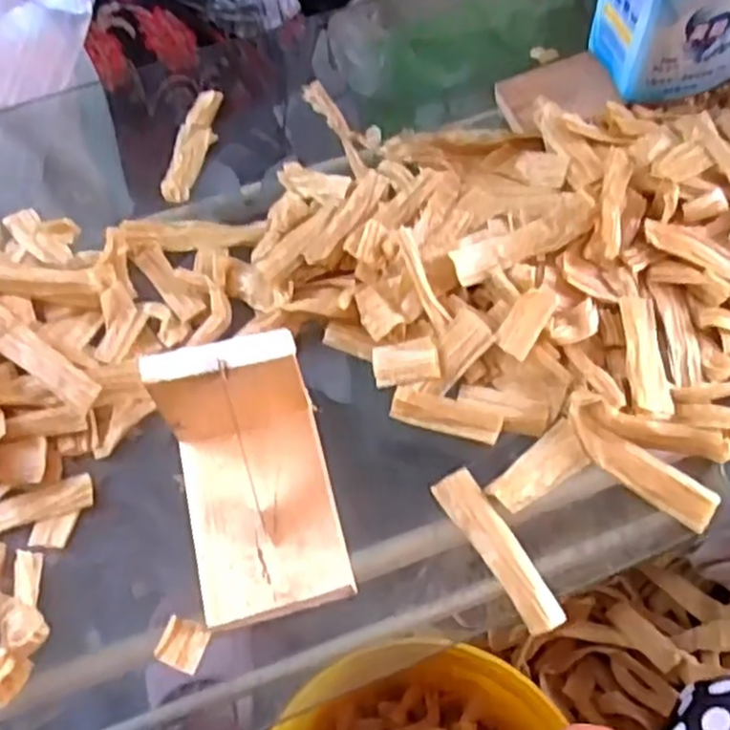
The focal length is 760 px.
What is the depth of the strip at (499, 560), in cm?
40.3
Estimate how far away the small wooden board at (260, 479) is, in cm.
38.2
